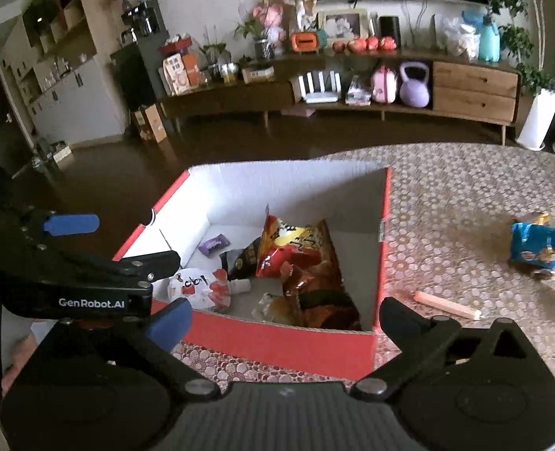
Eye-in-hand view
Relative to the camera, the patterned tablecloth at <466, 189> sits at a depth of 41.7 cm.
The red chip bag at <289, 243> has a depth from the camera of 31.5 cm.
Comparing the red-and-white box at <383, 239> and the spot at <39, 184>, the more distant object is the spot at <39, 184>.
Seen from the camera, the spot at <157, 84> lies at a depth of 207.8 cm.
